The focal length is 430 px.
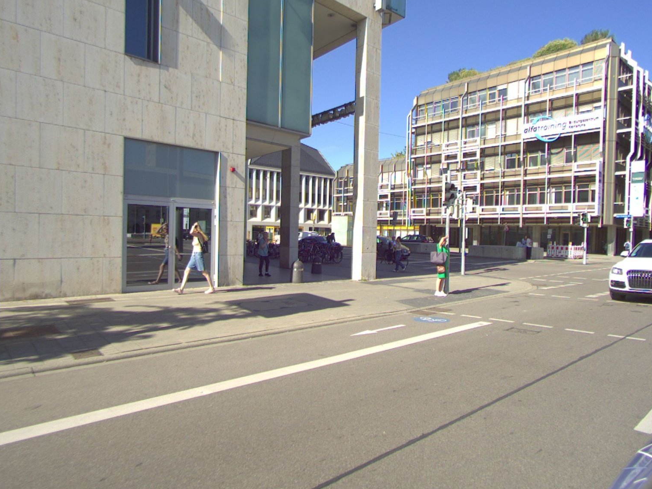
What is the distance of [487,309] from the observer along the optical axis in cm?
1000

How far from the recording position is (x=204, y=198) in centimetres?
1126

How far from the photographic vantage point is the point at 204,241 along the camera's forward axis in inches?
404

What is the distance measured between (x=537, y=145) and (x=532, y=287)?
3928 centimetres

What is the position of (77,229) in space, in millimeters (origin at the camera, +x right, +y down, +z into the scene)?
(-5448, -315, 9154)

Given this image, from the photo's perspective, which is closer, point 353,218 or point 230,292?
point 230,292

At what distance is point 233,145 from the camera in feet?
38.4

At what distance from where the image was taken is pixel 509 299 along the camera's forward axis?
38.1 ft

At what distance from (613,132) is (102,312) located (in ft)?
161

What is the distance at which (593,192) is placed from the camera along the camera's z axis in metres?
44.2

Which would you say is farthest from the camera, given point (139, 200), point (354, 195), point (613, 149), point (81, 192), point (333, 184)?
point (333, 184)

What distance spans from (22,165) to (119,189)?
191cm

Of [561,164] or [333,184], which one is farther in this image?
[333,184]

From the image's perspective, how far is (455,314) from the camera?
30.5 feet

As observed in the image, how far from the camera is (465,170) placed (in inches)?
2087

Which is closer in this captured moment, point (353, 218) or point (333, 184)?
point (353, 218)

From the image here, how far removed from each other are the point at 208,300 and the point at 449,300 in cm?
610

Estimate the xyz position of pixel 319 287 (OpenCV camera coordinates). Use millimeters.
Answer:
(-197, 1182, 12363)

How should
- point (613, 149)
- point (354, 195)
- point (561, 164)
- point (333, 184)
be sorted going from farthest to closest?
point (333, 184) → point (561, 164) → point (613, 149) → point (354, 195)

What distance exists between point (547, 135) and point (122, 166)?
46693 mm

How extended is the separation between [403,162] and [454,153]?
1009cm

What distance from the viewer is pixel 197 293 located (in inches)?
399

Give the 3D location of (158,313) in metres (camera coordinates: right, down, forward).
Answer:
(-3.13, 1.24, 7.89)
